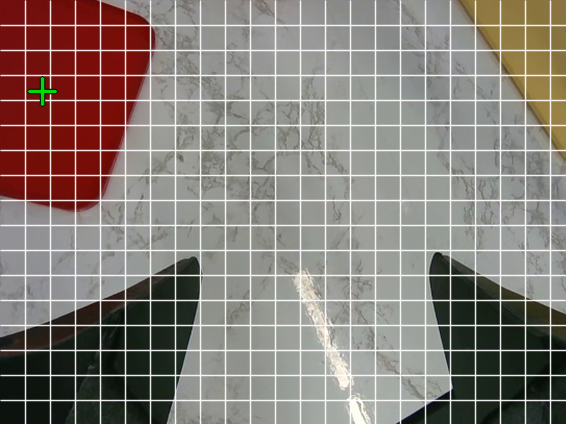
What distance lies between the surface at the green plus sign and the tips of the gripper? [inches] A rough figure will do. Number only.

12

